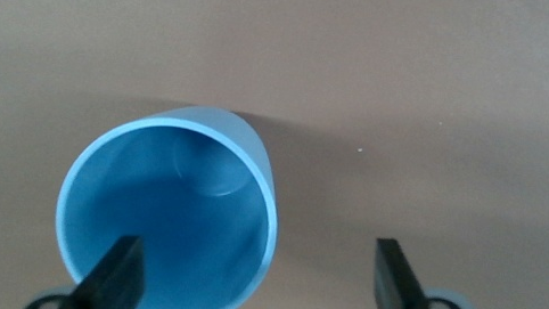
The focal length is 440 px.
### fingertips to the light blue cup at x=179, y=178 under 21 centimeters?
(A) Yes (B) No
A

